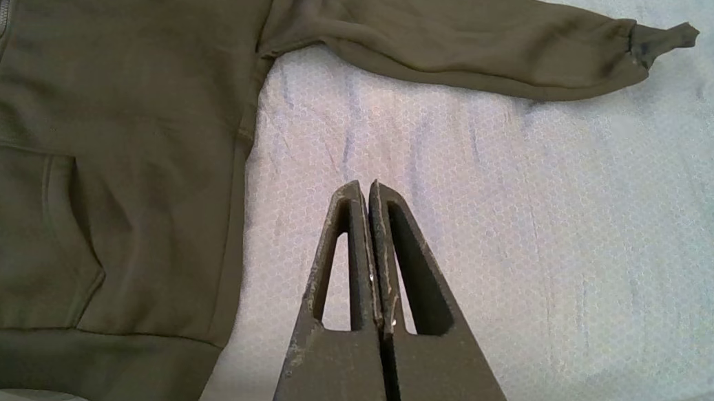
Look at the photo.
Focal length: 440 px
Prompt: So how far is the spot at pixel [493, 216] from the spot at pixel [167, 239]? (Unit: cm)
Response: 28.8 cm.

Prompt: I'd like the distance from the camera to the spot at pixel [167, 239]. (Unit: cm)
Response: 36.0 cm.

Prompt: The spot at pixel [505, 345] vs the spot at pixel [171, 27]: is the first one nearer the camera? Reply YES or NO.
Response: YES.

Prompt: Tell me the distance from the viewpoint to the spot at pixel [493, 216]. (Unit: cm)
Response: 41.5 cm.

